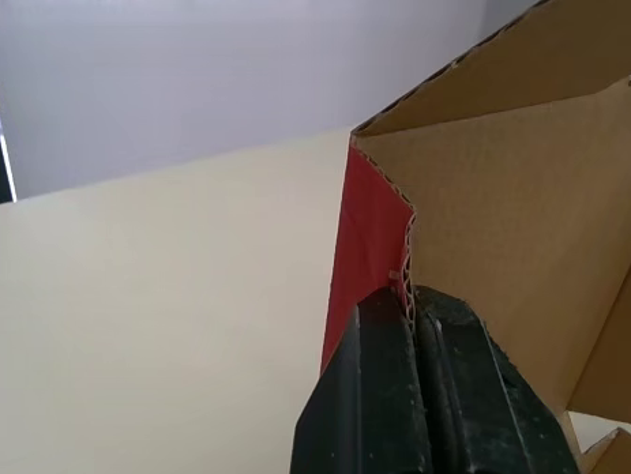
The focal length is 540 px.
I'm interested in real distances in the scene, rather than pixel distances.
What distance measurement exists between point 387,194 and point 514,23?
1.17 inches

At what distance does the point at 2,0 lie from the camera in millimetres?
529

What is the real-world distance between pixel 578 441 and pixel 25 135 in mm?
582

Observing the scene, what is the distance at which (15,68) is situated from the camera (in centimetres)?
55.7

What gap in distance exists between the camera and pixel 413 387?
64 millimetres

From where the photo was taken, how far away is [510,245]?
146 mm

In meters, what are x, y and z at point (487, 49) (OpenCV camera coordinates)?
(0.025, -0.027, 0.078)

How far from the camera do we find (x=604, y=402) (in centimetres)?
28.8

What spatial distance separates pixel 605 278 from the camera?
243 millimetres

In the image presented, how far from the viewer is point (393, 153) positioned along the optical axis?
94mm

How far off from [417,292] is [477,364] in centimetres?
1.7

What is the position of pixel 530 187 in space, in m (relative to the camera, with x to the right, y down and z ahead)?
(0.057, -0.013, 0.138)

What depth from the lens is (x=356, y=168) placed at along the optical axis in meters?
0.091

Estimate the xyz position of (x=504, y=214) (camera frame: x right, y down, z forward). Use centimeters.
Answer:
(4.8, -0.6, 13.4)

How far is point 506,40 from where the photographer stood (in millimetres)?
76
